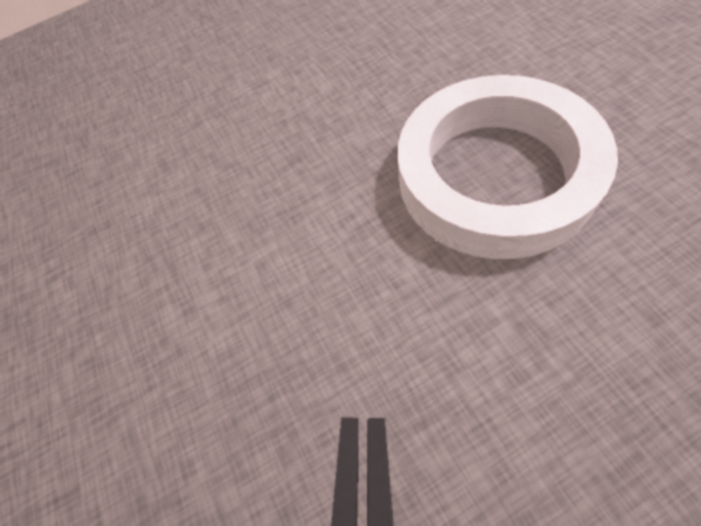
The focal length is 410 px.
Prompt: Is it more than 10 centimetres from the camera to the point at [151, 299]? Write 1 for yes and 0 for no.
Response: 1

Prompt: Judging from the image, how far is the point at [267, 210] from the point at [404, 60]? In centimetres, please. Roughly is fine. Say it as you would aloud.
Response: fifteen centimetres

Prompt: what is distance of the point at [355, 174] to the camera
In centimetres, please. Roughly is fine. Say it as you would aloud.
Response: twenty-five centimetres

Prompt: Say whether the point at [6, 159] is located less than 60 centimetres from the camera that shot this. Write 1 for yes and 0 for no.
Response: 1

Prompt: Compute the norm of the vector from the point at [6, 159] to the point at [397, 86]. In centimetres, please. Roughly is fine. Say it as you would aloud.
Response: thirty centimetres

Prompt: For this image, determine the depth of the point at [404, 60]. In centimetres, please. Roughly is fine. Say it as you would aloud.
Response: twenty-nine centimetres

